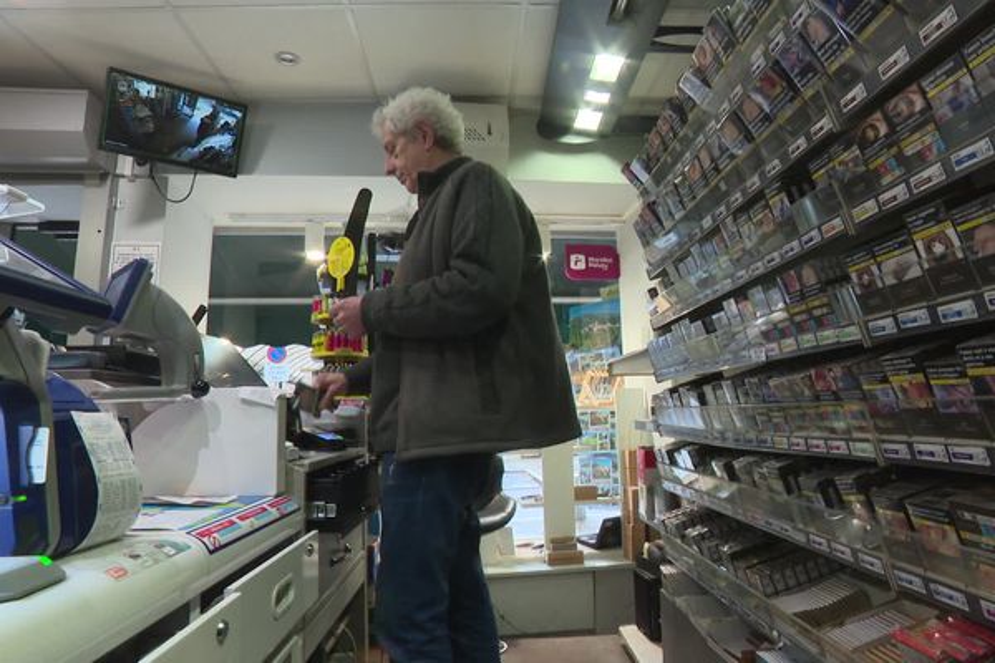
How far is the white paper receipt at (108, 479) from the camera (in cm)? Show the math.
Opposite edges: (105, 411), (109, 541)
Physical span ≈ 18.4 cm
Span in pixels = √((109 − 105)² + (541 − 411)²) = 130 px
Focal length ≈ 600 px
Depth = focal length × physical span ÷ span in pixels = 600 × 18.4 ÷ 130 = 84.9 cm
